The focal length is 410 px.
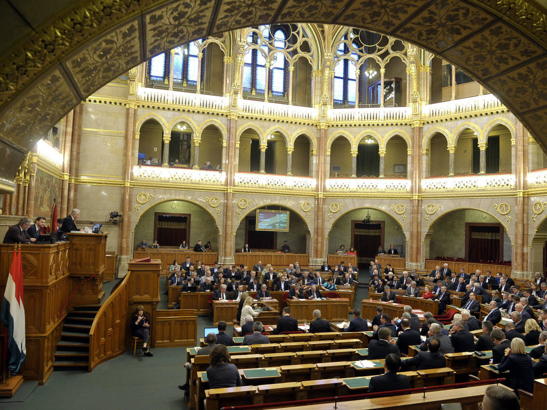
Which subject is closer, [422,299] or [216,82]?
[422,299]

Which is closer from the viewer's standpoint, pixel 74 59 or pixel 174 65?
pixel 74 59

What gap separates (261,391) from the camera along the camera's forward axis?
5.63m

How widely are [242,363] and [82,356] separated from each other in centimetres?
460

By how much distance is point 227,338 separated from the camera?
8075 millimetres

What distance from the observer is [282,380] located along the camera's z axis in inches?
265

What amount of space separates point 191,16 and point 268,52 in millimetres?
22355

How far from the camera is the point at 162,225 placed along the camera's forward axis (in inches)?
916

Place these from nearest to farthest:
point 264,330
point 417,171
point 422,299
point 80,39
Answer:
point 80,39
point 264,330
point 422,299
point 417,171

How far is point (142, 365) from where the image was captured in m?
9.52

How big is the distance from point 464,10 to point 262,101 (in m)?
19.9

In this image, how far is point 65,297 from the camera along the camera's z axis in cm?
1039

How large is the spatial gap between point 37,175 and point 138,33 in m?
13.3

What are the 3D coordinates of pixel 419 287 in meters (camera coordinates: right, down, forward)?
(5.82, 3.29, 16.23)

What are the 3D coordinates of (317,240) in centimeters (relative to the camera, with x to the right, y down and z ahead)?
(237, 190, 2193)

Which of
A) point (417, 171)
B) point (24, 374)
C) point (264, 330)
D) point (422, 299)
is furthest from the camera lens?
point (417, 171)

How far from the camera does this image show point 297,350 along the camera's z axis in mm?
8187

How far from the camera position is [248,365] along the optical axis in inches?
285

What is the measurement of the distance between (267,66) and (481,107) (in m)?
11.0

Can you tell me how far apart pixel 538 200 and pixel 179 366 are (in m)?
16.3

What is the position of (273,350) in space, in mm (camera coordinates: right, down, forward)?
(-1, 2840, 8017)

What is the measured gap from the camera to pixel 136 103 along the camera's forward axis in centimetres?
2017

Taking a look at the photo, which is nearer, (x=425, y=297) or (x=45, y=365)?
(x=45, y=365)
